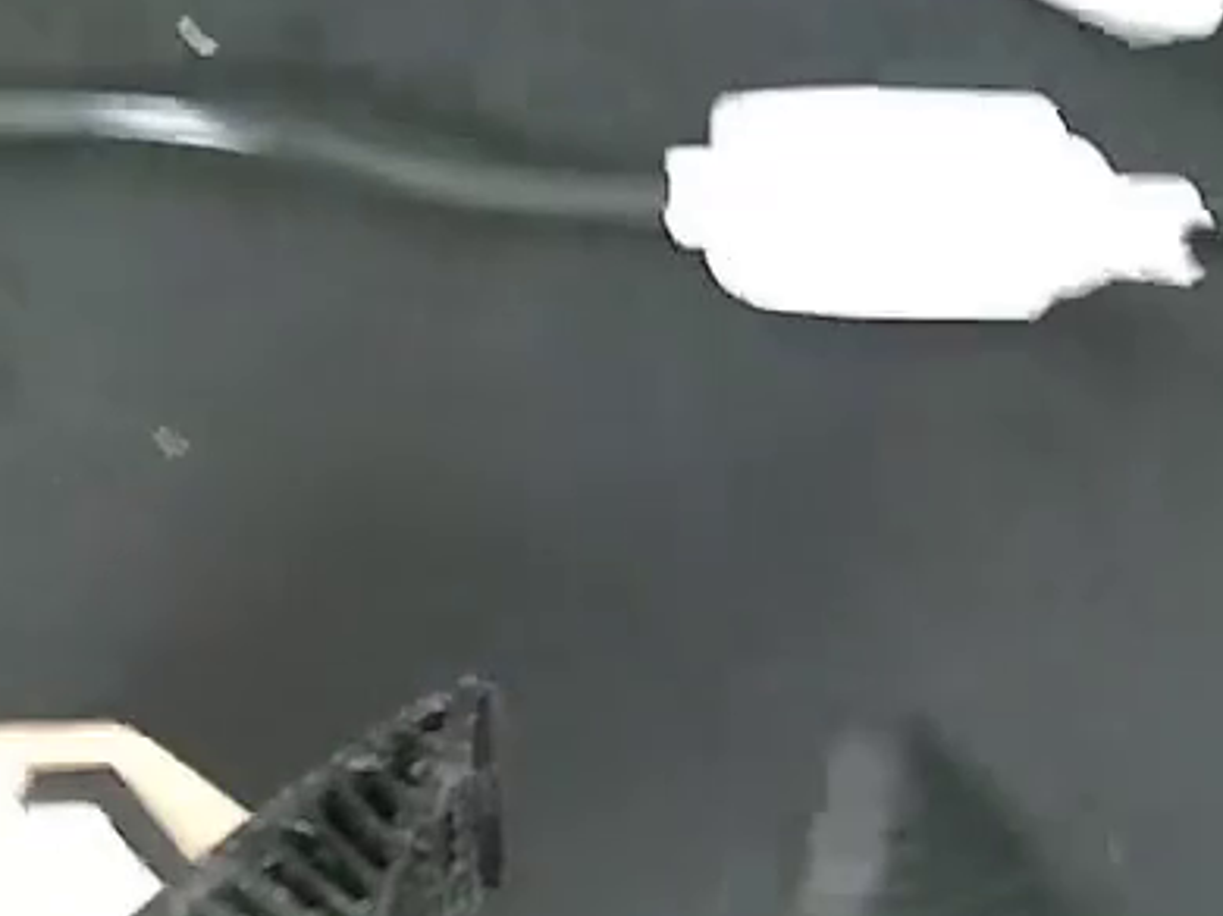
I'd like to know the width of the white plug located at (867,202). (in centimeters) 3.5 centimeters
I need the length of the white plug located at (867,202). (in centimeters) 8.9 centimeters
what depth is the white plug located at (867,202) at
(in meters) 0.225 meters
